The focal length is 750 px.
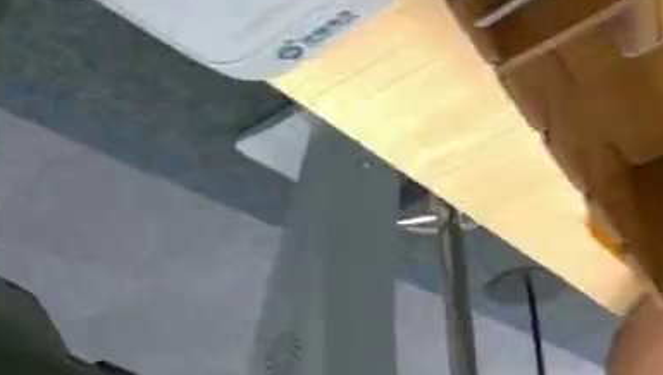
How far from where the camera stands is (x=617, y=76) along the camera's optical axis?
251 mm

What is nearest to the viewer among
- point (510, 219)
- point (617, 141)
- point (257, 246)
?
point (617, 141)

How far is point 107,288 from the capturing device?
7.385 ft

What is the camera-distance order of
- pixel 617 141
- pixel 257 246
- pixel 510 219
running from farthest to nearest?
pixel 257 246
pixel 510 219
pixel 617 141

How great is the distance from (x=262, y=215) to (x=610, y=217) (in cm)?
171.6

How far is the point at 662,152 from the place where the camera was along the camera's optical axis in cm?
26.7

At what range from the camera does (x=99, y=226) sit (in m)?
1.960

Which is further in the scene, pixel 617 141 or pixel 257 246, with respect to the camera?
pixel 257 246

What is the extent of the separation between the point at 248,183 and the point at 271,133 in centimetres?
27.5

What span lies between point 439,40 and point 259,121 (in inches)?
50.15

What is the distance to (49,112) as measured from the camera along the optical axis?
157.7cm

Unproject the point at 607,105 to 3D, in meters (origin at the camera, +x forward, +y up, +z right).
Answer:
(0.260, 0.030, 0.099)

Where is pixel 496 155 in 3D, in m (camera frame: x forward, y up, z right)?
(0.404, 0.018, 0.090)

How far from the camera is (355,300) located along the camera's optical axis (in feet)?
4.468

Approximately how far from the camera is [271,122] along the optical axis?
1.539 meters

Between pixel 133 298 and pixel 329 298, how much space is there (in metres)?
1.157

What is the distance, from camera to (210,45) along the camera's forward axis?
293mm

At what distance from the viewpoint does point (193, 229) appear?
1979mm

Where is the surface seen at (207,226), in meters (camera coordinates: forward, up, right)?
(1.969, -0.102, -0.299)

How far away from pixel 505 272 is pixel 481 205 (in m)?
1.851

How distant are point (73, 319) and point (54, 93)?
110.3 centimetres

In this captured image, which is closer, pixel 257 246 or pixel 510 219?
pixel 510 219
